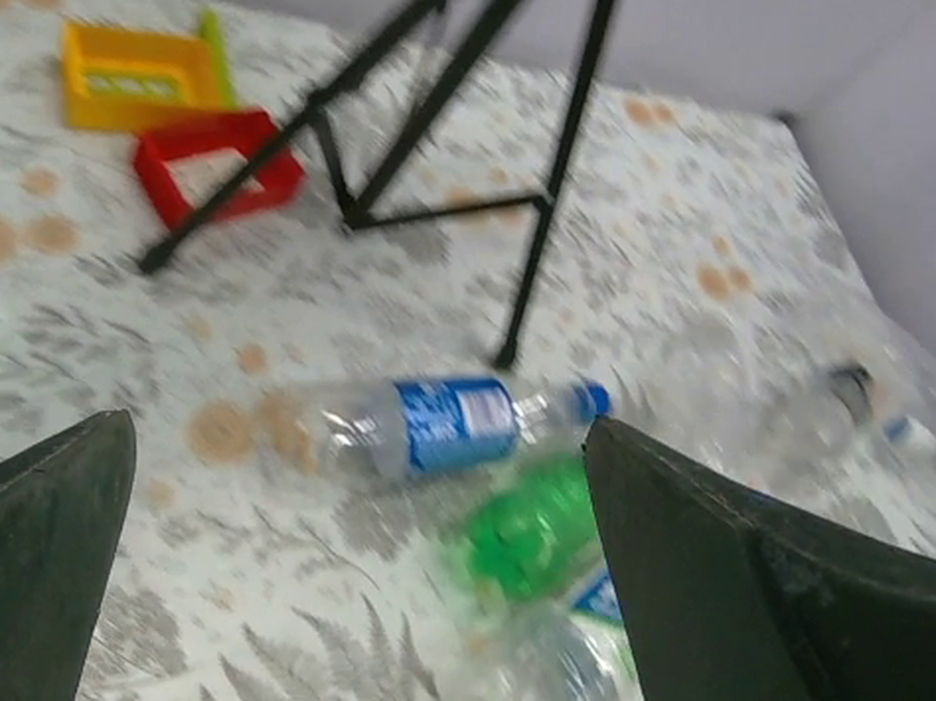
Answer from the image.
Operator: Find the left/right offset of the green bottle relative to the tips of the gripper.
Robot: Right 9.3 cm.
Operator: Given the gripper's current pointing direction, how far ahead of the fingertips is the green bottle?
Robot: 11.2 cm.
